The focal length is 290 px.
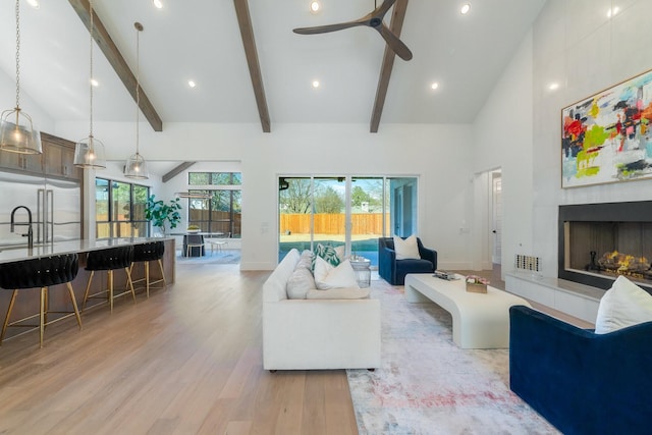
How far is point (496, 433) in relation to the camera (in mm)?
1692

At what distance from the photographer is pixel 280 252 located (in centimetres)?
709

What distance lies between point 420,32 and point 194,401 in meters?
5.94

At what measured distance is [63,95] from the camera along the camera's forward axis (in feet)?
20.1

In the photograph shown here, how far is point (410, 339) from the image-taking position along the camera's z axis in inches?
117

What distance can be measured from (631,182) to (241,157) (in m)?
6.54

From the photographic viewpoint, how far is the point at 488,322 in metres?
2.76

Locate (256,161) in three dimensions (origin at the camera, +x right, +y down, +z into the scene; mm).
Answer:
(-1623, -1303, 6812)

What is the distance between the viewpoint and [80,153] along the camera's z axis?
12.7 feet

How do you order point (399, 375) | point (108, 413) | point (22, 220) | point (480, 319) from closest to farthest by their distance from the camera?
point (108, 413) < point (399, 375) < point (480, 319) < point (22, 220)

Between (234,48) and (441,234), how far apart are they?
5.78 m

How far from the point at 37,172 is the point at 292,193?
190 inches

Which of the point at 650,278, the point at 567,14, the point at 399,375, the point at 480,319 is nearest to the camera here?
the point at 399,375

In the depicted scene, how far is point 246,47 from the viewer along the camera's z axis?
4.91 metres

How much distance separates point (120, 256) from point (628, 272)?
6584 millimetres

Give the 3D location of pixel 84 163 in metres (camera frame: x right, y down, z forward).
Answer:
(-3.22, -0.72, 3.89)

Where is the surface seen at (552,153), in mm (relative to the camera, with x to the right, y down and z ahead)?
(3477, -984, 4492)

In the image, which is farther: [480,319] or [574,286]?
[574,286]

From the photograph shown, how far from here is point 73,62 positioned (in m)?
5.47

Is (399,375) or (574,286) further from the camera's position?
(574,286)

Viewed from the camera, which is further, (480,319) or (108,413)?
(480,319)

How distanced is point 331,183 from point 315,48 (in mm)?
2852

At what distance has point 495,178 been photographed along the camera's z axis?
748 cm
